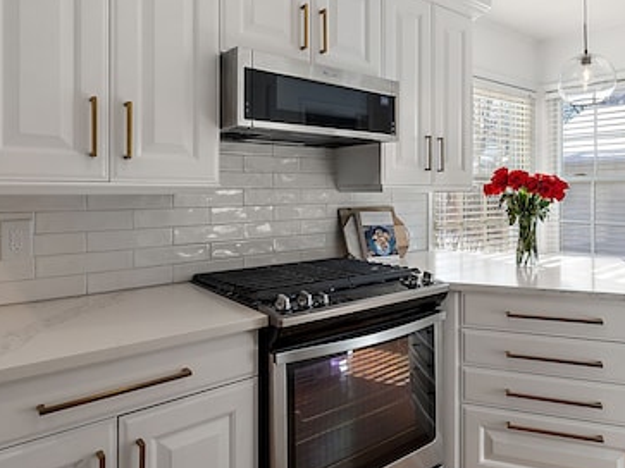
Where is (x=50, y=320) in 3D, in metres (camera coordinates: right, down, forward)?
(-0.74, 0.24, 1.55)

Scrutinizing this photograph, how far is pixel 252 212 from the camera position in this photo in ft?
7.38

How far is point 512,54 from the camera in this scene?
3.55 meters

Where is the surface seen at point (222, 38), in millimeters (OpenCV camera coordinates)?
(-305, -682, 1737)

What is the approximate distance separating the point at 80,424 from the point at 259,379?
0.48 meters

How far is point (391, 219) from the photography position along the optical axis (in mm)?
2674

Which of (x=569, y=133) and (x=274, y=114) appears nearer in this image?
(x=274, y=114)

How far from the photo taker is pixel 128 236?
6.38ft

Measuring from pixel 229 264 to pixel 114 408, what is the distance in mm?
916

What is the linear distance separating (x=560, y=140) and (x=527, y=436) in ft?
8.36

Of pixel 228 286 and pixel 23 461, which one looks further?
pixel 228 286

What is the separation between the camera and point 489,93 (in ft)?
11.4

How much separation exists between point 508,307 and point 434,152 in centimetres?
86

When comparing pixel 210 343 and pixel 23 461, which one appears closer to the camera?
pixel 23 461

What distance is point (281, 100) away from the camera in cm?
178

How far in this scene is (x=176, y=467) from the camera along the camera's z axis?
146 cm

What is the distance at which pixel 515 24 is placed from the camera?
11.1ft

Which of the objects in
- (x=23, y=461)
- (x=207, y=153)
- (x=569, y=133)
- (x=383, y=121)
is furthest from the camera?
(x=569, y=133)

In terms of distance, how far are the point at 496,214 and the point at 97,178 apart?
2.77 metres

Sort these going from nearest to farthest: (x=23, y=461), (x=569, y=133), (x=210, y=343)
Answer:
(x=23, y=461), (x=210, y=343), (x=569, y=133)

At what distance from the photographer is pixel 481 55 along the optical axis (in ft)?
11.0

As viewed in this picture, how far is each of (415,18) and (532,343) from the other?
1.55m

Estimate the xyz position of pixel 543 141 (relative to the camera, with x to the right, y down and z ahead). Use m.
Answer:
(1.84, -0.73, 3.77)
